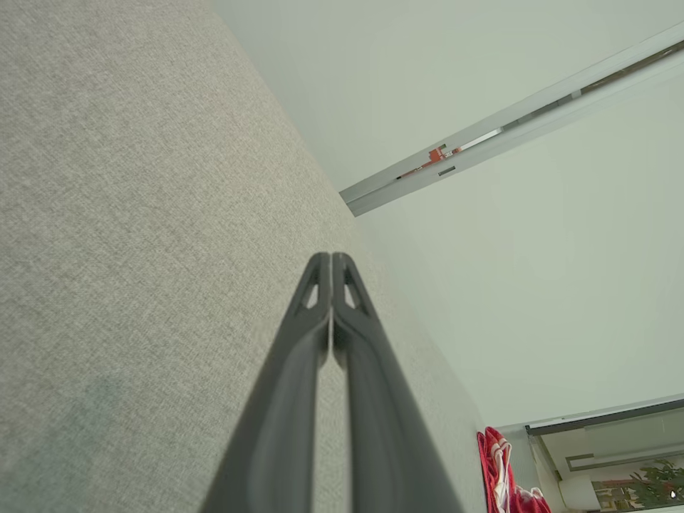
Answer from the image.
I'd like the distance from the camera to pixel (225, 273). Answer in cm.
21.2 cm.
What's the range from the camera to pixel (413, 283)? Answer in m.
0.923 m.
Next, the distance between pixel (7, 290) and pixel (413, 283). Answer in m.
0.865 m.
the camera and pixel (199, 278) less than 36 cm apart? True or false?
True.
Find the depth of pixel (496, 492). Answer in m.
0.535 m.
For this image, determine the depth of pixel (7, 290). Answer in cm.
11.8 cm.
